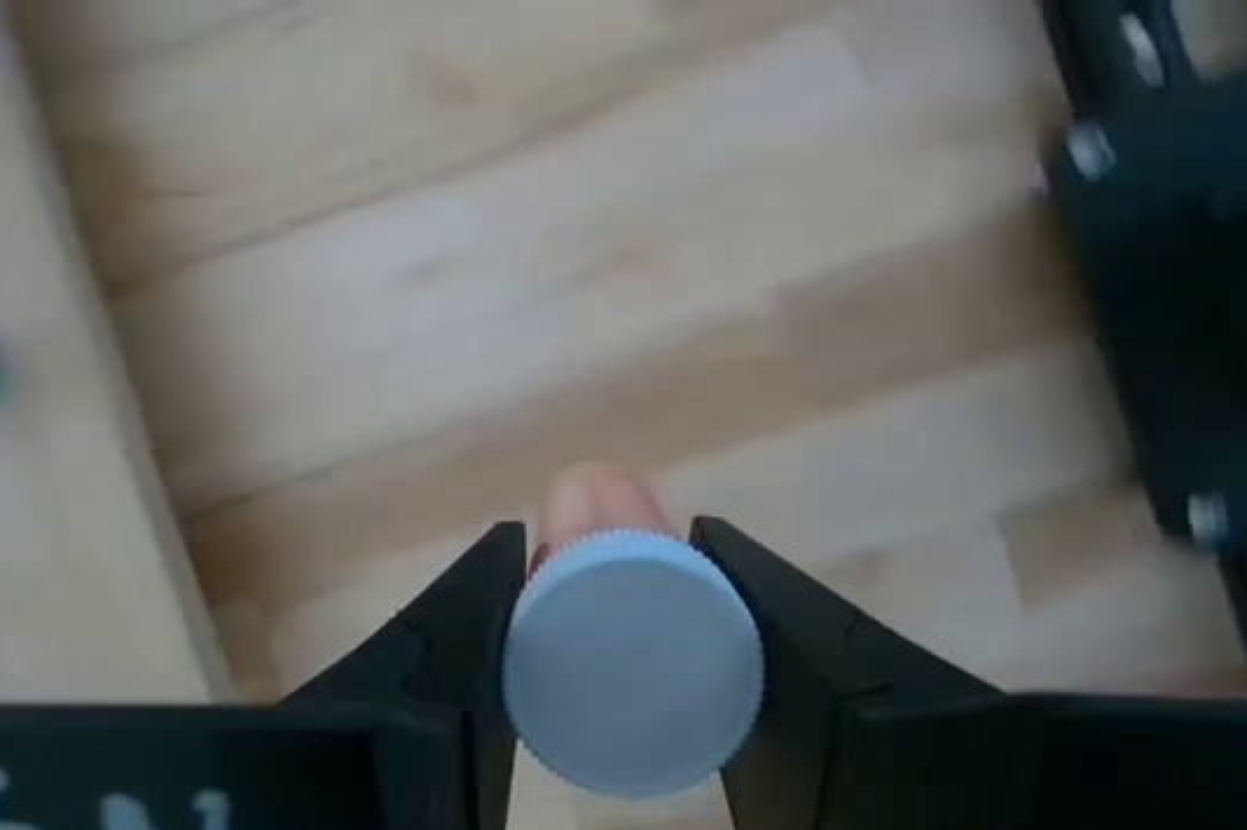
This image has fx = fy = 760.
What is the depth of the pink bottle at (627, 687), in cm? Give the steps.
Actual size ≈ 2.7 cm
Opposite edges: (598, 790), (671, 536)
Size in pixels = sqrt((671 - 598)^2 + (790 - 536)^2) = 264 px
Depth = focal length * actual size / size in pixels = 760 * 2.7 / 264 = 7.8 cm
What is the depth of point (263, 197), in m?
0.252
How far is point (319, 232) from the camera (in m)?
0.251
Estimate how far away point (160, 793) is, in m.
0.036
